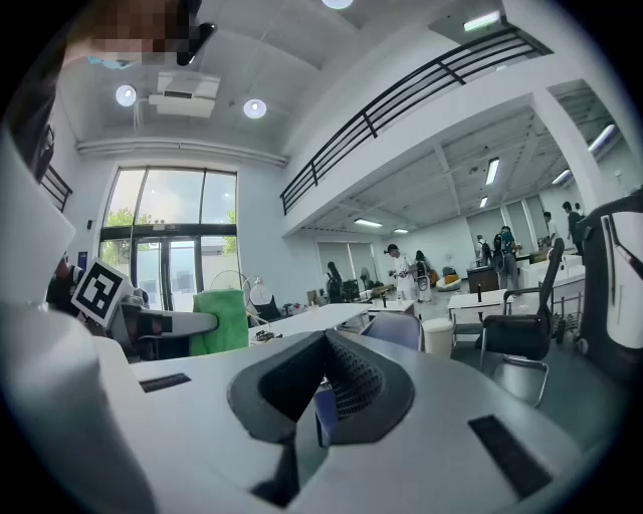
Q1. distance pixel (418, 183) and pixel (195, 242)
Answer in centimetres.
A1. 517.9 centimetres

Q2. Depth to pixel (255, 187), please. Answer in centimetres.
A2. 393.3 centimetres

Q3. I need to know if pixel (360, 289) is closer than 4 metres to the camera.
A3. no

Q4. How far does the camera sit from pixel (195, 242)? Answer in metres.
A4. 3.036 metres

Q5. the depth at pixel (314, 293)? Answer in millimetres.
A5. 4433 millimetres

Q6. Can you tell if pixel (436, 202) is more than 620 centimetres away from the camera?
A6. no

